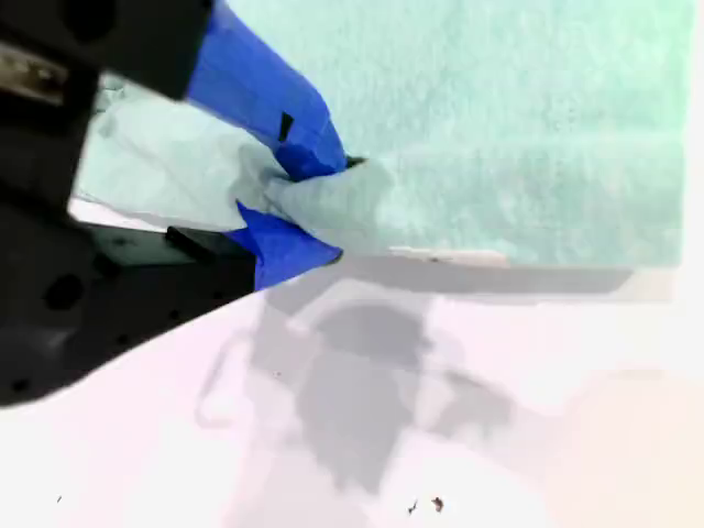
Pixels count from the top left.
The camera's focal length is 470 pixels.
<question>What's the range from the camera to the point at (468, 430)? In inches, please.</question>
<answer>About 4.4 in from the camera.</answer>
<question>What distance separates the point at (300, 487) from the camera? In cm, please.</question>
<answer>Estimated at 12.9 cm.</answer>
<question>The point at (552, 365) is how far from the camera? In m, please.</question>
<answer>It's about 0.105 m away.</answer>
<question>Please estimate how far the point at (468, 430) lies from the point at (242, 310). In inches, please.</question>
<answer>Somewhere around 3.2 in.</answer>
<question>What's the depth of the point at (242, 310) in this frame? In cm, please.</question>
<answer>15.4 cm from the camera.</answer>
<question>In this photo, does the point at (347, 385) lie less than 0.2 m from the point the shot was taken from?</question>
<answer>Yes</answer>
